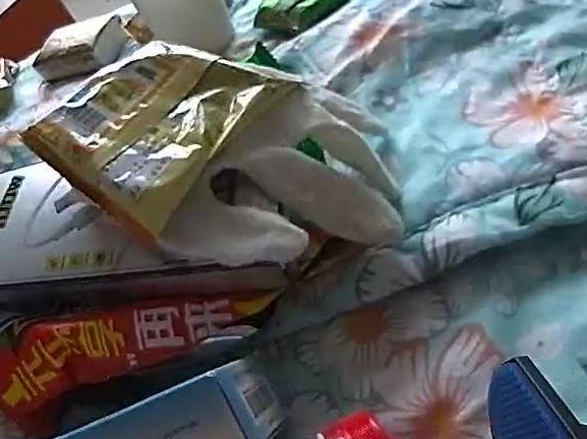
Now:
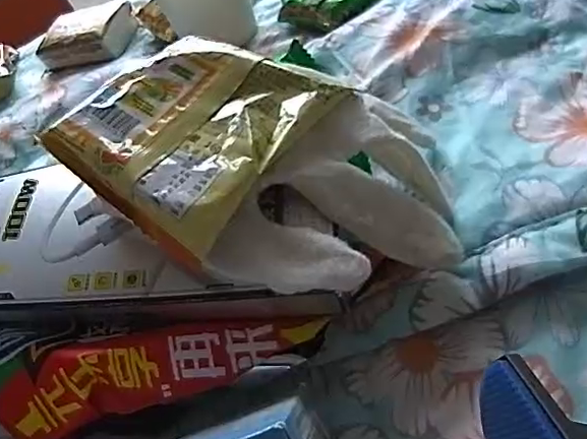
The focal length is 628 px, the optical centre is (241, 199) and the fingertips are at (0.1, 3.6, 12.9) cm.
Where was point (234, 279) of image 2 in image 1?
[188, 255]
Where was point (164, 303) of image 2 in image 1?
[128, 279]
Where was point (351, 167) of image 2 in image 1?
[296, 152]
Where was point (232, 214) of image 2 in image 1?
[184, 195]
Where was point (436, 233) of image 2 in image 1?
[377, 211]
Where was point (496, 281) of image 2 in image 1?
[436, 255]
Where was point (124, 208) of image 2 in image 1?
[92, 195]
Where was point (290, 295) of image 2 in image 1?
[237, 267]
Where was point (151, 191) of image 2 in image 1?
[113, 177]
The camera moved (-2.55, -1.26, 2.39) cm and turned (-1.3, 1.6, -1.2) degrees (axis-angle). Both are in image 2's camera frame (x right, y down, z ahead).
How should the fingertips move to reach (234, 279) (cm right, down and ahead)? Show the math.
Match in image 1: (188, 255)
Lens distortion: small
Without the rotation = (188, 255) rotated by (1.3, -1.6, 1.2) degrees = (169, 239)
Shift in x = 169 - 234 = -65 px
Pixels from centre = 169 - 241 = -72 px
Depth = (focal length × move right - pixels from centre × move ahead) / shift = (628 × (-2.55) - (-72) × 2.39) / (-65) = (-1601.4 - (-172.08)) / (-65) = -1429.32 / (-65) = 22.0 cm
Right of the camera = (x - centre x) × depth / focal length = (234 - 241) × 22.0 / 628 = -0.2 cm
Down from the camera = (y - centre y) × depth / focal length = (279 - 199) × 22.0 / 628 = 2.8 cm
Offset = (right, down, depth) - fingertips = (-0.2, 2.8, 22.0) - (0.1, 3.6, 12.9) = (-0.3, -0.8, 9.1) cm
Between the fingers? no
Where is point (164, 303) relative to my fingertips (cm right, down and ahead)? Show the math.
Match in image 1: (128, 279)
Lens distortion: small
Without the rotation = (128, 279) rotated by (1.3, -1.6, 1.2) degrees = (109, 262)
Shift in x = 109 - 164 = -55 px
Pixels from centre = 109 - 241 = -132 px
Depth = (focal length × move right - pixels from centre × move ahead) / shift = (628 × (-2.55) - (-132) × 2.39) / (-55) = (-1601.4 - (-315.48)) / (-55) = -1285.92 / (-55) = 23.4 cm
Right of the camera = (x - centre x) × depth / focal length = (164 - 241) × 23.4 / 628 = -2.9 cm
Down from the camera = (y - centre y) × depth / focal length = (303 - 199) × 23.4 / 628 = 3.9 cm
Offset = (right, down, depth) - fingertips = (-2.9, 3.9, 23.4) - (0.1, 3.6, 12.9) = (-3.0, 0.3, 10.5) cm
Between the fingers? no
